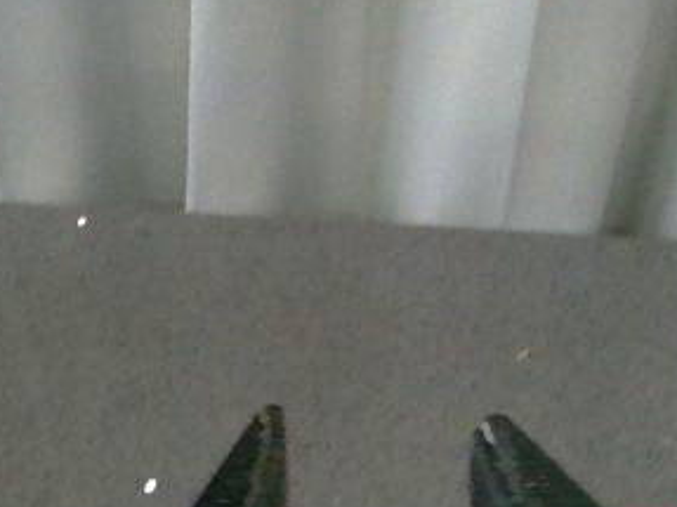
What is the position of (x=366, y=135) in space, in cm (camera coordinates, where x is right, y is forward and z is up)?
(1.7, 58.7, 7.3)

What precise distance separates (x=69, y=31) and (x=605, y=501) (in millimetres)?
386

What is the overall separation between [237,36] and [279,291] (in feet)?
0.48

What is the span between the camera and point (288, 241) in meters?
0.59

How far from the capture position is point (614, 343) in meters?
0.52

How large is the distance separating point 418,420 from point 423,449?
1.9cm

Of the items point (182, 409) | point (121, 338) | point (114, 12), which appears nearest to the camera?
point (182, 409)

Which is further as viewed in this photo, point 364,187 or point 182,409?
point 364,187

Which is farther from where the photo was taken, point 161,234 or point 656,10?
point 161,234

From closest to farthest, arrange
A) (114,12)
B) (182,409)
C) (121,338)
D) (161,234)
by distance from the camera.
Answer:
(182,409)
(121,338)
(114,12)
(161,234)

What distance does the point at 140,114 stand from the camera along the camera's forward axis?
0.59m

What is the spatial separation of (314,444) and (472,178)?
211 millimetres

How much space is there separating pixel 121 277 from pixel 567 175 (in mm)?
275

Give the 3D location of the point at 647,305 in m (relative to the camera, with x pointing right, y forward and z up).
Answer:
(0.175, 0.546, -0.029)

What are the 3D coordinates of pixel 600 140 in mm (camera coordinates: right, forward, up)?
(154, 564, 67)

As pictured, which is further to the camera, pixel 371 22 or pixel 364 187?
pixel 364 187

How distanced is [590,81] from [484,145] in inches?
2.73

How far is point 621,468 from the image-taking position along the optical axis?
1.450 feet

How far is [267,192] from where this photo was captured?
604 millimetres

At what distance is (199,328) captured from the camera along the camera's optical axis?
518 millimetres

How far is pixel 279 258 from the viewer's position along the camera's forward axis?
22.68 inches

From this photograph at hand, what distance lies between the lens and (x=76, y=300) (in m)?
0.54

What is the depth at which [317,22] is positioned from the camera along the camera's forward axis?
1.770ft
